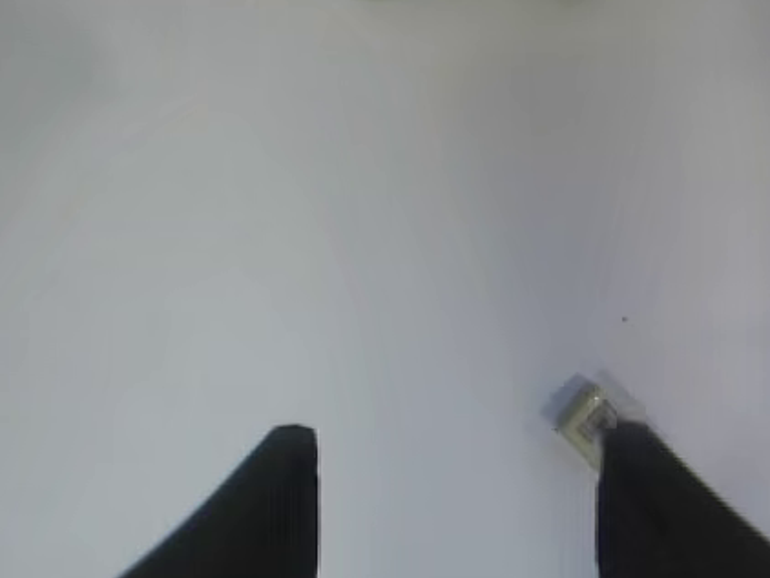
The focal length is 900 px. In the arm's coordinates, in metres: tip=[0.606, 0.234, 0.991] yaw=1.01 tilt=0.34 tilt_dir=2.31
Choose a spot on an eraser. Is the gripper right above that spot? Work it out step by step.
Eraser: pixel (579, 416)
Spot straight below the gripper: (396, 313)
Gap right in the picture ~ 0.068 m
Gap up in the picture ~ -0.037 m
Picture right, in the arm's axes = (cos(yaw), sin(yaw)) = (cos(1.01), sin(1.01)) = (0.532, 0.847)
Picture up, in the arm's axes = (-sin(yaw), cos(yaw)) = (-0.847, 0.532)
Move = gap right * picture right + gap up * picture up = 0.068 * (0.532, 0.847) + (-0.037) * (-0.847, 0.532) = (0.068, 0.038) m
New position = tip + move = (0.606, 0.234) + (0.068, 0.038) = (0.674, 0.272) m
Distance to move = sqrt(0.068**2 + 0.038**2) = 0.078 m
Lined up (within 0.02 m)? 0.078 >= 0.02, so no
